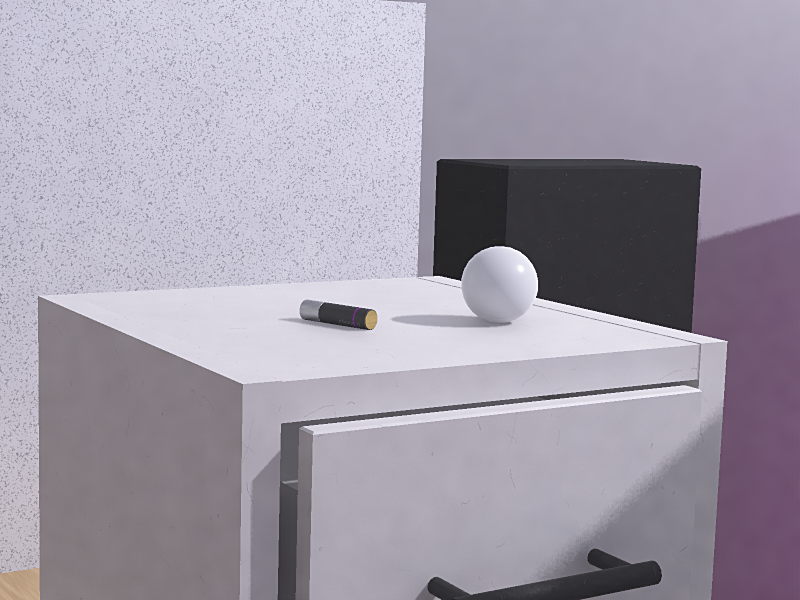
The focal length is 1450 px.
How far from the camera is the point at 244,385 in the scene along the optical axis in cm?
57.8

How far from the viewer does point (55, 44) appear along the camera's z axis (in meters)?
1.362

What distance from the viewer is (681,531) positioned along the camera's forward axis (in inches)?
27.59

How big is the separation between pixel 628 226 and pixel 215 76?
704 millimetres

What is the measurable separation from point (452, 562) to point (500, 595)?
0.034 metres

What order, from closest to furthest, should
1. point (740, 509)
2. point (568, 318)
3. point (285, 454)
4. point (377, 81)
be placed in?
point (568, 318), point (285, 454), point (377, 81), point (740, 509)

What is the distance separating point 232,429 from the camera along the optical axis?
58.8 centimetres

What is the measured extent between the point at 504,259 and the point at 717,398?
0.415 feet

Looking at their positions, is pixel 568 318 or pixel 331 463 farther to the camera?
pixel 568 318

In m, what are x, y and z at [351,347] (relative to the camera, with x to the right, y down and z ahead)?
(-0.022, 0.022, 0.670)

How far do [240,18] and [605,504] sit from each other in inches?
35.63

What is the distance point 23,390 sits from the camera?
1.392 metres

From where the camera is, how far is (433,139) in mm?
2765

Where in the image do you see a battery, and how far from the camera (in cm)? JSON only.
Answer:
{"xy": [338, 314], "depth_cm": 72.5}

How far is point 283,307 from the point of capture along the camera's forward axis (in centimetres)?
78.5

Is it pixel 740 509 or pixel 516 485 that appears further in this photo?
pixel 740 509

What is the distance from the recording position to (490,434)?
24.88 inches

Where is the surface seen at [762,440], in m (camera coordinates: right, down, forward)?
(0.717, 0.278, 2.865)
